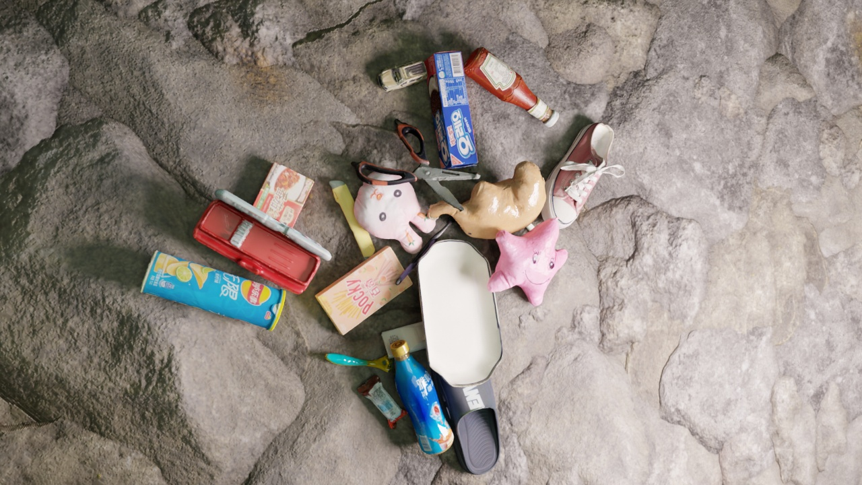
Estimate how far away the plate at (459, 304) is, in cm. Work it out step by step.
Opposite edges: (449, 239), (469, 386)
Actual size parallel to the image plane ≈ 26.8 cm
Size in the image = sqrt((469 - 449)^2 + (386 - 239)^2) = 148 px
Focal length ≈ 620 px
Distance from the camera = focal length * actual size / size in the image = 620 * 26.8 / 148 = 112.3 cm
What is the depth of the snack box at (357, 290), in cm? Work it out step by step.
Opposite edges: (327, 316), (401, 264)
Actual size parallel to the image plane ≈ 15.9 cm
Size in the image = sqrt((401 - 327)^2 + (316 - 264)^2) = 90 px
Distance from the camera = focal length * actual size / size in the image = 620 * 15.9 / 90 = 109.5 cm
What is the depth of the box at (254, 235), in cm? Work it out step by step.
Opposite edges: (204, 212), (315, 274)
Actual size parallel to the image plane ≈ 20.0 cm
Size in the image = sqrt((315 - 204)^2 + (274 - 212)^2) = 127 px
Distance from the camera = focal length * actual size / size in the image = 620 * 20.0 / 127 = 97.6 cm
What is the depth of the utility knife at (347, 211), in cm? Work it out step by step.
Opposite edges: (334, 180), (372, 255)
Actual size parallel to the image plane ≈ 14.8 cm
Size in the image = sqrt((372 - 334)^2 + (255 - 180)^2) = 84 px
Distance from the camera = focal length * actual size / size in the image = 620 * 14.8 / 84 = 109.2 cm
